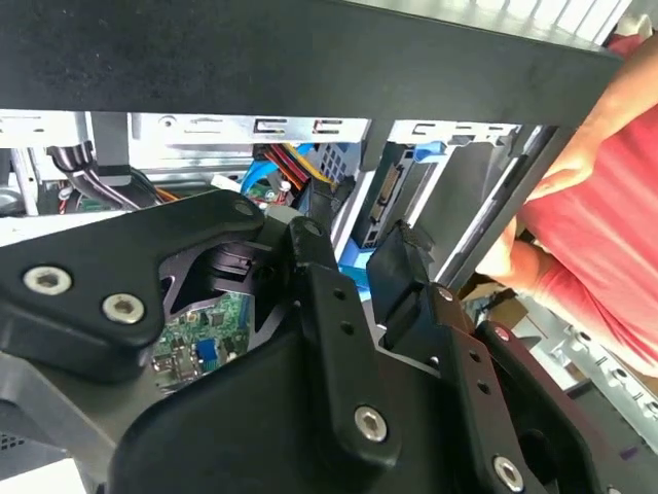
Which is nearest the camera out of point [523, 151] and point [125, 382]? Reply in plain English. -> In the comparison between point [523, 151] and point [125, 382], the closer to the camera is point [125, 382].
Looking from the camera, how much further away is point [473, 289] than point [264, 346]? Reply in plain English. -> Measured from the camera, point [473, 289] sits behind point [264, 346] by 238 cm.
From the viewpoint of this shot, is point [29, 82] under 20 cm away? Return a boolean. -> true
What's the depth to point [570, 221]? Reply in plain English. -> The distance from the camera to point [570, 221] comes out to 73 cm.
